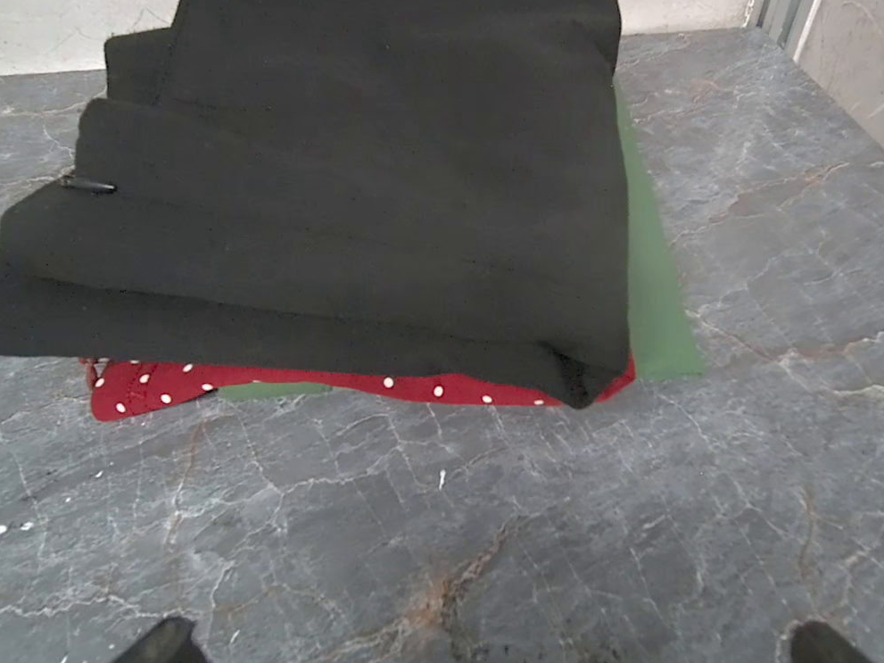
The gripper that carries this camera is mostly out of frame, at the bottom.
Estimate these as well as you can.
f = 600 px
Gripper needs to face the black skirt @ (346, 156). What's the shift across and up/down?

Left: 2.1 inches / up: 1.6 inches

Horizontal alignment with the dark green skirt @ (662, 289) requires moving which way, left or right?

Right

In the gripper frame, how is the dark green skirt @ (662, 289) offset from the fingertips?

Right: 2.6 inches / down: 0.8 inches / forward: 6.6 inches

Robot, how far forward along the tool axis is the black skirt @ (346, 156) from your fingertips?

5.4 inches

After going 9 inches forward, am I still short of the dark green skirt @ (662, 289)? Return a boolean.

False

